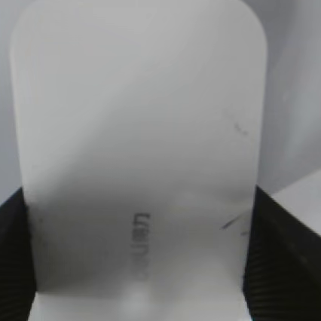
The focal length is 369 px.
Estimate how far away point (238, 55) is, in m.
0.086
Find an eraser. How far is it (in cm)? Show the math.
Location: (141, 132)
Opposite edges: (20, 155), (258, 155)
Size in pixels = 258 - 20 = 238 px
Real size ~ 6.0 cm
Depth = focal length * real size / size in pixels = 369 * 6.0 / 238 = 9.3 cm
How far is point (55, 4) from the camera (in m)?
0.084
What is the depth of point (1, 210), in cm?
9.6
